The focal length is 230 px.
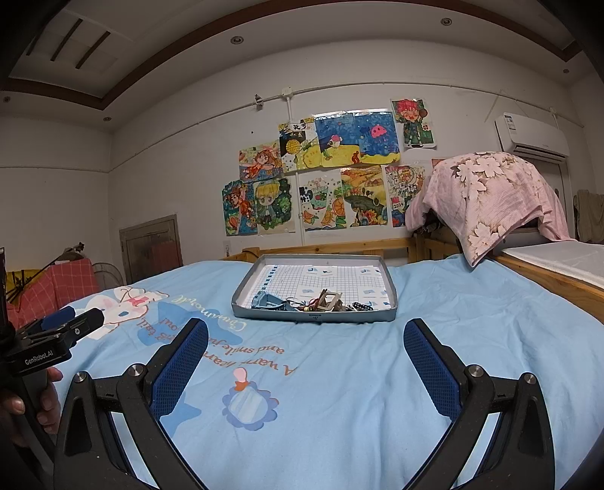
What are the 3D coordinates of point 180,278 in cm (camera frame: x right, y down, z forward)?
(-36.6, 7.0, 61.8)

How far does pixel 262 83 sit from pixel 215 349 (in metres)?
1.755

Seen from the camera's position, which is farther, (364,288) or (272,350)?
(364,288)

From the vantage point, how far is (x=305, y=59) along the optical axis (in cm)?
125.6

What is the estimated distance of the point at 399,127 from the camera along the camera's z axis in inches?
47.96

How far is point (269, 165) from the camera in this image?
56.67 inches

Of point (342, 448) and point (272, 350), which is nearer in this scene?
point (342, 448)

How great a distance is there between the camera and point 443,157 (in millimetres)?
1187

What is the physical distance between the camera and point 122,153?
177.1 centimetres

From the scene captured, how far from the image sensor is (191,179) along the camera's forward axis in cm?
158.9

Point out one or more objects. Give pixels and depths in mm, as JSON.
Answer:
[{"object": "duvet cover", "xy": [339, 377], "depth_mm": 266}, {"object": "pink cloth", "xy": [490, 192], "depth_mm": 497}, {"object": "grey tray", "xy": [241, 297], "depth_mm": 532}]

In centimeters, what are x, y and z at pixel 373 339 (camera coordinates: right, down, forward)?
(11.5, 13.9, 35.4)

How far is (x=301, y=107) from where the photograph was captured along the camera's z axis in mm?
1334

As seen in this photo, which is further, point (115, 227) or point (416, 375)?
point (115, 227)

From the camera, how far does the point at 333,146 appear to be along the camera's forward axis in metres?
1.334

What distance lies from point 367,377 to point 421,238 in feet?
3.665

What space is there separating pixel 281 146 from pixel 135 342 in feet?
4.600

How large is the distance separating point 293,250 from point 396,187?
0.746 metres
